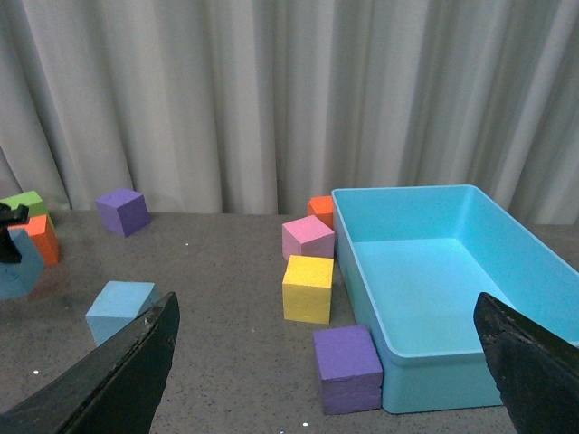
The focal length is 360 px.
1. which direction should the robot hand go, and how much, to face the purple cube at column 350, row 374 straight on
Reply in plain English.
Move the gripper 4.8 cm right and 22.1 cm down.
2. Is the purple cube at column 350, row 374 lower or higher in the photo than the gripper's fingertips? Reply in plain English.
In the photo, the purple cube at column 350, row 374 appears lower than the gripper's fingertips.
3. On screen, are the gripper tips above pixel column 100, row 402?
Yes.
